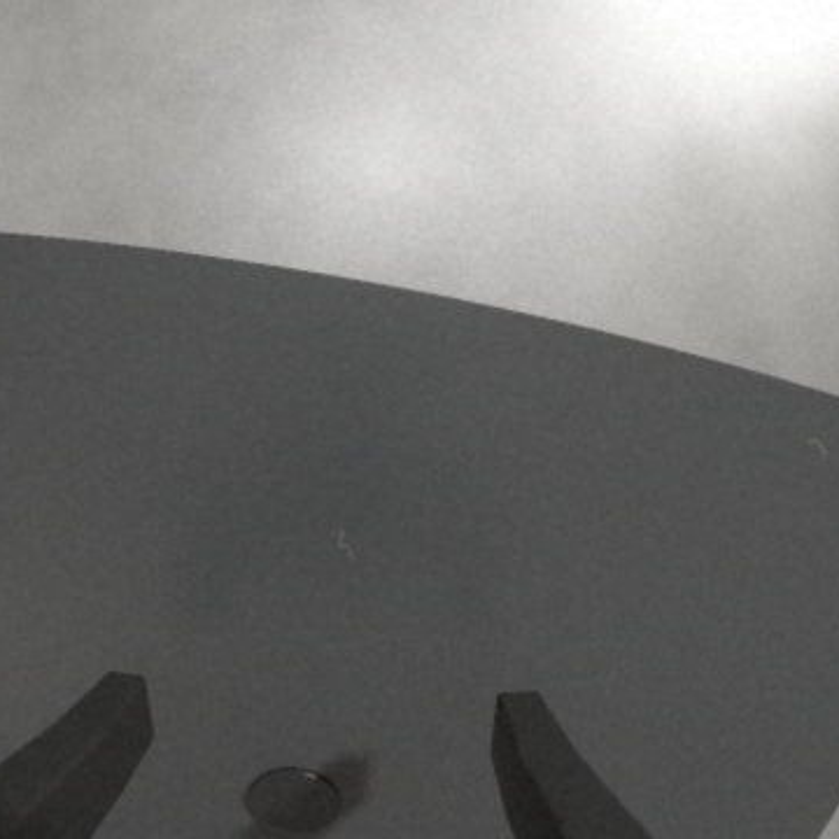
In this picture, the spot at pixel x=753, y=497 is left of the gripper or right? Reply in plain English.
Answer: Aligning the TCP with the spot at pixel x=753, y=497 requires a shift to the right.
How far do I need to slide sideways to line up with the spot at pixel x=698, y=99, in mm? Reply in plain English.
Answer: The left/right displacement of the spot at pixel x=698, y=99 relative to the tool tip is 80 mm to the right.
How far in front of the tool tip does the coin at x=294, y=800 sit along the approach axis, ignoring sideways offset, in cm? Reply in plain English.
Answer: Only counting the approach direction, the coin at x=294, y=800 is forward of the fingertip plane by 2.3 cm.
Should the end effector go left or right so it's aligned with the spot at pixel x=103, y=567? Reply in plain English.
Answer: To center on the spot at pixel x=103, y=567, the arm must translate left.
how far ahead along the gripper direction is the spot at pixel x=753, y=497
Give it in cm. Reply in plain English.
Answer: The forward offset of the spot at pixel x=753, y=497 from the gripper's fingertips along the gripper's axis is 2.6 cm.
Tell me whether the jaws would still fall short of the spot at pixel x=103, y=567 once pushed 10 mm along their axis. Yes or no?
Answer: Yes.
